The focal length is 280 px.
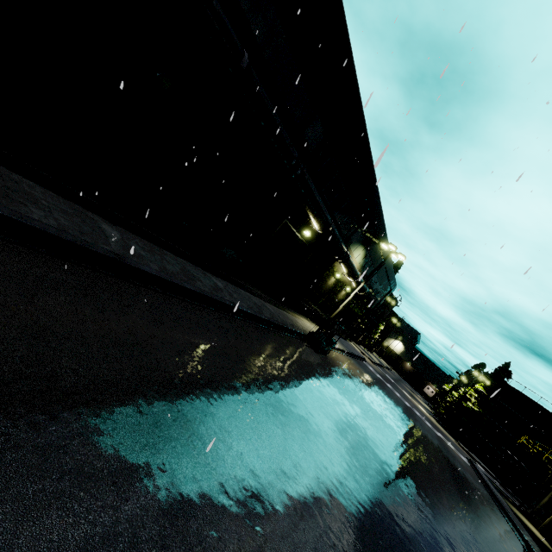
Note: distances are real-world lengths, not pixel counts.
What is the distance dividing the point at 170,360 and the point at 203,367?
0.90m

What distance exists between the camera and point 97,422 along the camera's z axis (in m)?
3.25

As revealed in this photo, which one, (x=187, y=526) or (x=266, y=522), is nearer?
(x=187, y=526)

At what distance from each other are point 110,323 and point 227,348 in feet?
11.2

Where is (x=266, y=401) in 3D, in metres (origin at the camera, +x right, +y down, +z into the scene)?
(-0.22, 3.11, 6.85)

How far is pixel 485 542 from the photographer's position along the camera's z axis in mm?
10648

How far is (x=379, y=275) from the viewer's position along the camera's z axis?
33031 millimetres

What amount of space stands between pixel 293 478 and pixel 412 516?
5185mm

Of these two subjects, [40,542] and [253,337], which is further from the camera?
[253,337]

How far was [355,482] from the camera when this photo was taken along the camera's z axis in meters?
6.80

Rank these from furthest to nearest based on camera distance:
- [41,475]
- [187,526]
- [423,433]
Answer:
1. [423,433]
2. [187,526]
3. [41,475]

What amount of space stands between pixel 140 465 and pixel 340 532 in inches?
153

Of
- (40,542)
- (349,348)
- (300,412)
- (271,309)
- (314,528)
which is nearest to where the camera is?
(40,542)

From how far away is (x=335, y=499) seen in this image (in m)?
5.55

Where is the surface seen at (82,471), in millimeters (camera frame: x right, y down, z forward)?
(-1911, 1929, 2725)

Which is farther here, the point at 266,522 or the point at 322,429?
the point at 322,429

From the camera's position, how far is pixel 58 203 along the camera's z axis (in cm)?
663

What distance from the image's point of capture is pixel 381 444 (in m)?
11.1

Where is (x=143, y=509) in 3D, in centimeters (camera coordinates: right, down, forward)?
(-137, 241, 285)

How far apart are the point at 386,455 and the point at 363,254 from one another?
18.8 meters

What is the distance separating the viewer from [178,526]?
296 cm

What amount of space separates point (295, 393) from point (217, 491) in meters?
5.28

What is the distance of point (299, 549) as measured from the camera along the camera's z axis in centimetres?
388
